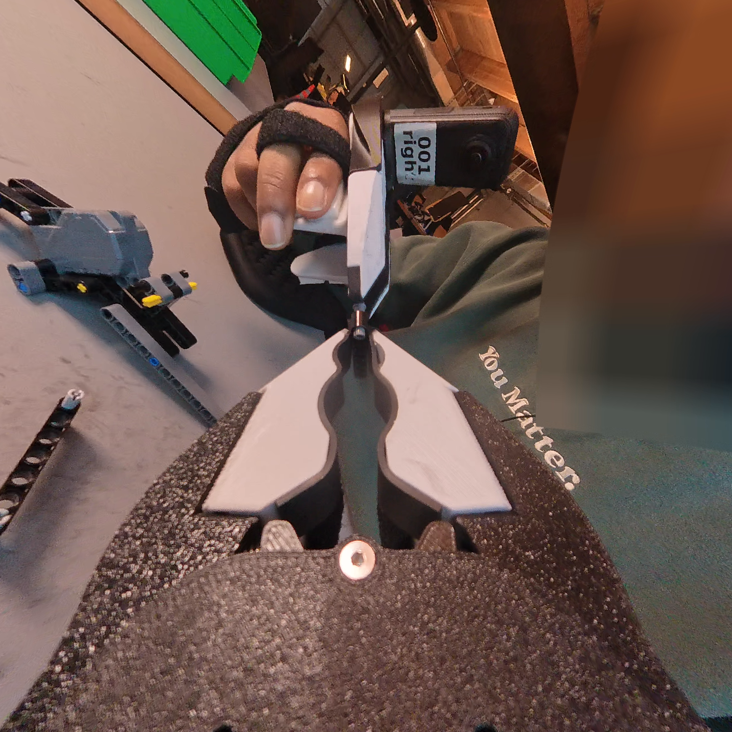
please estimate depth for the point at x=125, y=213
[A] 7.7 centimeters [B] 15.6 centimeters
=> B
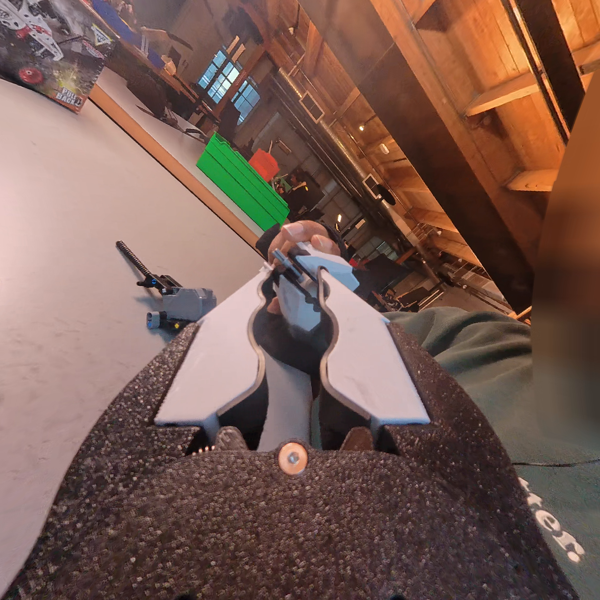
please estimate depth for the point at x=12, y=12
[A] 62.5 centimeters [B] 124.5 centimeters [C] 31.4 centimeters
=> C
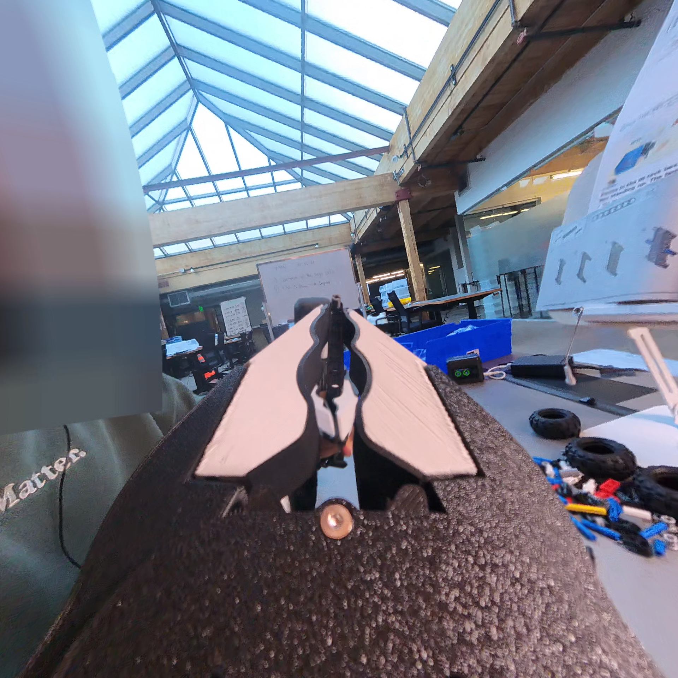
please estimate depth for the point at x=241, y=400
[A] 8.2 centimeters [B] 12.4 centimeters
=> A
